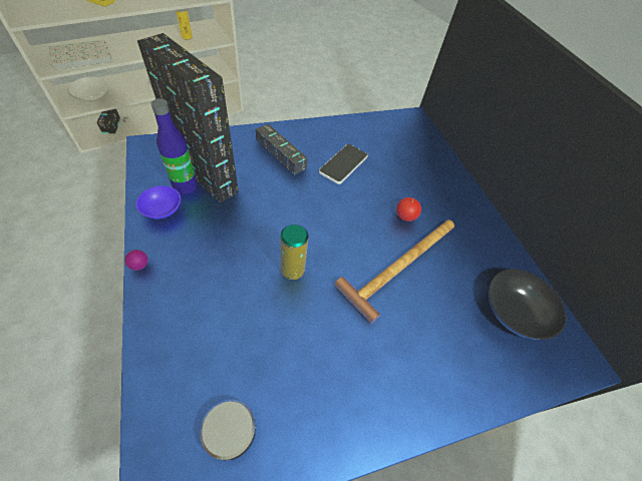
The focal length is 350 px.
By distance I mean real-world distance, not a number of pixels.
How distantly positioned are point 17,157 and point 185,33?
3.384ft

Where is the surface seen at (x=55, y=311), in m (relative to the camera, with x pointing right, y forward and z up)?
(-0.996, 1.316, -0.265)

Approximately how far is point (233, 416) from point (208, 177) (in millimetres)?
513

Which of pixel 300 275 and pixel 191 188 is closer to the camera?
pixel 300 275

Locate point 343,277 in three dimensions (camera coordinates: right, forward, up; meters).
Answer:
(0.048, 0.746, -0.078)

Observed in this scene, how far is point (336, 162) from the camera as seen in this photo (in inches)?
38.11

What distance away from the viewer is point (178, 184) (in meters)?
0.837

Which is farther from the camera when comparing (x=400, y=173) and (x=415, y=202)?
(x=400, y=173)

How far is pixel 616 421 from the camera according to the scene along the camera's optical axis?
1276 mm

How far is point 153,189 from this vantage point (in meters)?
0.831

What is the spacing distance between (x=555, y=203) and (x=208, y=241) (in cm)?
76.9

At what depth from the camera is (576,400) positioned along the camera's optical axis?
2.633 ft

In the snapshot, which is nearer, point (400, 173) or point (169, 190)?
point (169, 190)

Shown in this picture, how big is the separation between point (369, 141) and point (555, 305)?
2.079 feet

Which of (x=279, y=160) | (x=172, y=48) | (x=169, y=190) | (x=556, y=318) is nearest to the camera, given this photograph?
(x=172, y=48)

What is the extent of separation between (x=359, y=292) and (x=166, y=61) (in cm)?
57.5

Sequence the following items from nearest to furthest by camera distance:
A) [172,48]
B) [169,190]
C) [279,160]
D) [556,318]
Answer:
[172,48] → [556,318] → [169,190] → [279,160]

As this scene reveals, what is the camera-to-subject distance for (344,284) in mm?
731

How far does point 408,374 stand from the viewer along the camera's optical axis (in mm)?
662

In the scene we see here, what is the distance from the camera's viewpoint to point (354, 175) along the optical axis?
95.7 cm

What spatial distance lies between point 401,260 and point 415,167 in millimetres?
344

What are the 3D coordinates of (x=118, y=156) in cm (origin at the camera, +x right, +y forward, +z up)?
(-103.9, 180.3, 43.0)

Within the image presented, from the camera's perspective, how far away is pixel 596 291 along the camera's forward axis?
2.330 feet
